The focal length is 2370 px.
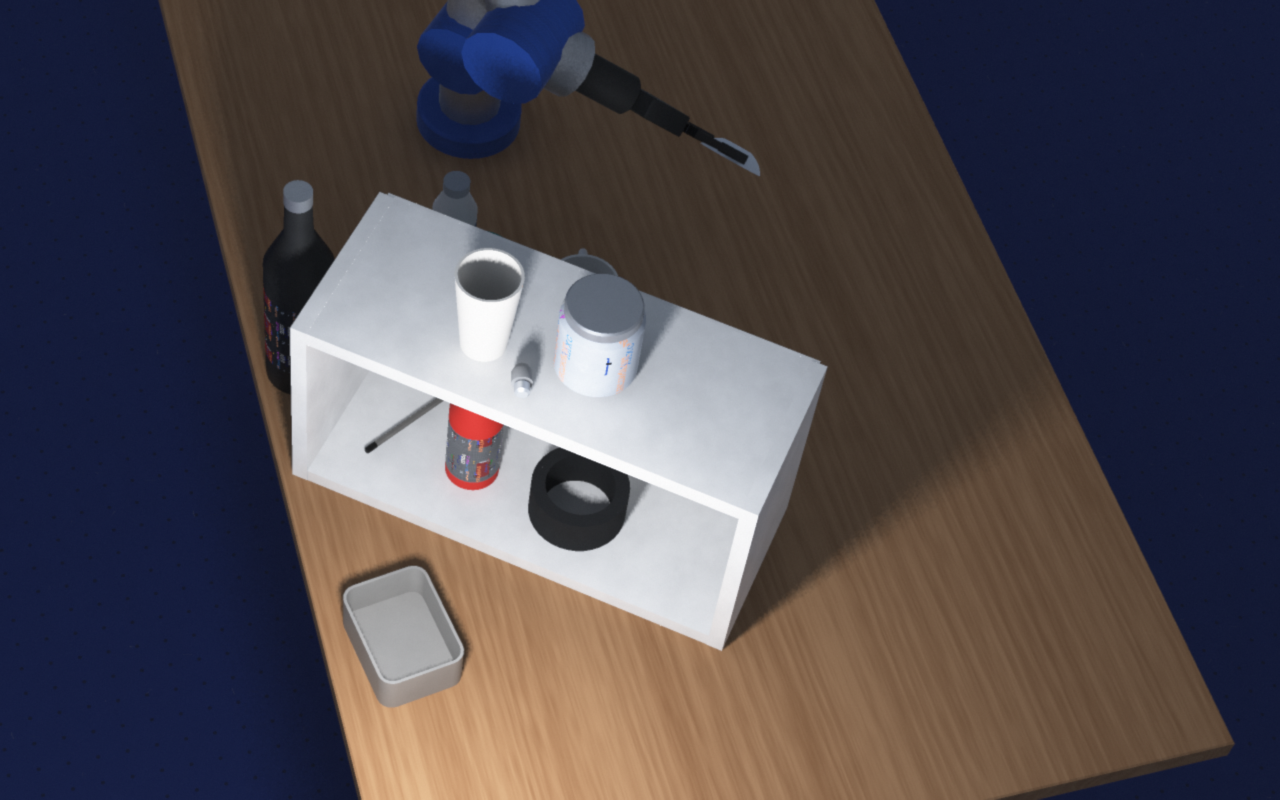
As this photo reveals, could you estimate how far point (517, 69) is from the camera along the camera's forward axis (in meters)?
2.523

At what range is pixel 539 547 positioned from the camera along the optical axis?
252.3cm

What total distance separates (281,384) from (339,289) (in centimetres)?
26.1

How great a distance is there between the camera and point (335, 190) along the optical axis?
2.809 meters

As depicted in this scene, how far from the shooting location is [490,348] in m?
2.340

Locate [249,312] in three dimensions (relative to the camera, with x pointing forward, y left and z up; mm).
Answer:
(2688, 444, 99)

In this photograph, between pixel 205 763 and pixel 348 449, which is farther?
pixel 205 763

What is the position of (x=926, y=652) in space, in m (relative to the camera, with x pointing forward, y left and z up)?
(2.519, -0.305, -0.269)

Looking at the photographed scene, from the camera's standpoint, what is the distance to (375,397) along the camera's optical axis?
102.99 inches

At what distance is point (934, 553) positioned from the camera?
2.595 meters

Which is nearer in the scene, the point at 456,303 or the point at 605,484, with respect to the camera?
the point at 456,303

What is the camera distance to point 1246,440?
382.5 cm

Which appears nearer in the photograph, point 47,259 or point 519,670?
point 519,670

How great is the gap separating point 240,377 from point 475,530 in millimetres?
1251

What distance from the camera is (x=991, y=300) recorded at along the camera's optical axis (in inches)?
110.97

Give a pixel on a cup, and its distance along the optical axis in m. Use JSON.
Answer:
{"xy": [487, 301], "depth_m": 2.268}

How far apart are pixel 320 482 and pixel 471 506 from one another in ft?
0.546

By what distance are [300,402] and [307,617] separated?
1.048 m
